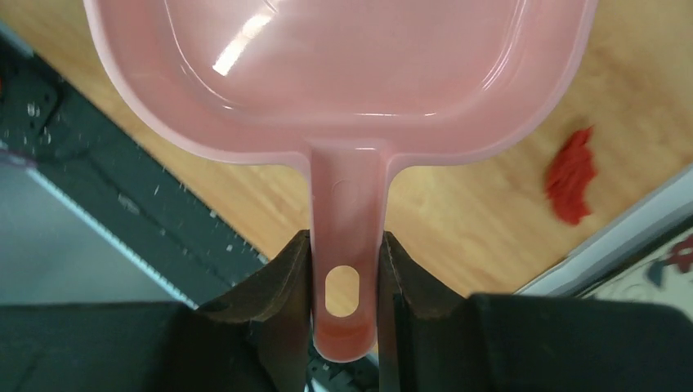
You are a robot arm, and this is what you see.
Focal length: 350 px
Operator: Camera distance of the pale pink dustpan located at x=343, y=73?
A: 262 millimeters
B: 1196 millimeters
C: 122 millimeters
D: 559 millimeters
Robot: C: 122 millimeters
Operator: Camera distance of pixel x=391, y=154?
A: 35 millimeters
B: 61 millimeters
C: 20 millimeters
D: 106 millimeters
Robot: D: 106 millimeters
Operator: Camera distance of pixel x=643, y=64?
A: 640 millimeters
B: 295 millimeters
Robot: B: 295 millimeters
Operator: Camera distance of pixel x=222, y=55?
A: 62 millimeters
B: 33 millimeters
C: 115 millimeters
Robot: C: 115 millimeters
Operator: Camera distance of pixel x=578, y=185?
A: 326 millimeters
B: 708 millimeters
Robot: A: 326 millimeters
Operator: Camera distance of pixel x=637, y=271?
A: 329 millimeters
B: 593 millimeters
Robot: A: 329 millimeters
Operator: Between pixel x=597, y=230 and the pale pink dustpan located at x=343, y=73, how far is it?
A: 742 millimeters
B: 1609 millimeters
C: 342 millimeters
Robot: C: 342 millimeters
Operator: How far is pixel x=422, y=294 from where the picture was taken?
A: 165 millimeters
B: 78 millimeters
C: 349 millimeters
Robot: B: 78 millimeters
